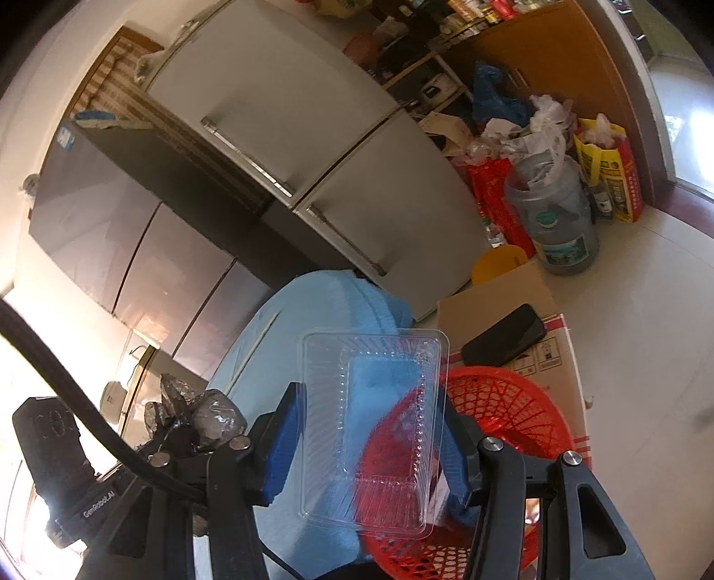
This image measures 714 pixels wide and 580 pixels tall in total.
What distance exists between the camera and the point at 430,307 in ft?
3.79

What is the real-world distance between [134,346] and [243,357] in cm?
164.6

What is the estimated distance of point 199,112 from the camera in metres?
0.67

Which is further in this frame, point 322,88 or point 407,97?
point 407,97

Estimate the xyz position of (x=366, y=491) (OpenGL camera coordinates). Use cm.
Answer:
(0.4, -9.9, -11.4)

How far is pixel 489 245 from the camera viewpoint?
1077mm

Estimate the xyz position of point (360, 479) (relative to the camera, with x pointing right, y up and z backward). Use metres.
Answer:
(0.001, -0.095, -0.119)

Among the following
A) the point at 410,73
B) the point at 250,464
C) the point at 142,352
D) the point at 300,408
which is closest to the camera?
the point at 250,464

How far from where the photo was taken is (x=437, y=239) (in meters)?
1.02

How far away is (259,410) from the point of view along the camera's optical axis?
480mm

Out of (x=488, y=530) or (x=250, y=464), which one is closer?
(x=488, y=530)

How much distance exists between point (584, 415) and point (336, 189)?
868 mm

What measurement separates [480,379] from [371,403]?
0.637 feet

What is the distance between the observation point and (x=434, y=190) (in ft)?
3.07

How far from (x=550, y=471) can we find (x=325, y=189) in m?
0.91

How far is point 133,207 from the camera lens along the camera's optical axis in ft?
2.37

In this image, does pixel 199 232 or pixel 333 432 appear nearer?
pixel 333 432

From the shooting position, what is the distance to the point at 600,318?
0.61m

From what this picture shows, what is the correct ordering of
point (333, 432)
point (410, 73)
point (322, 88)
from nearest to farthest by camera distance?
point (333, 432), point (322, 88), point (410, 73)

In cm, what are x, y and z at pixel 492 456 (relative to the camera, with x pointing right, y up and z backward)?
(3.9, -4.6, -6.3)

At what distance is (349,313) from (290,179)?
582 mm

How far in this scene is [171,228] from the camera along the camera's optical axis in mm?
796

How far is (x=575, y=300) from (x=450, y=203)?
1.834ft
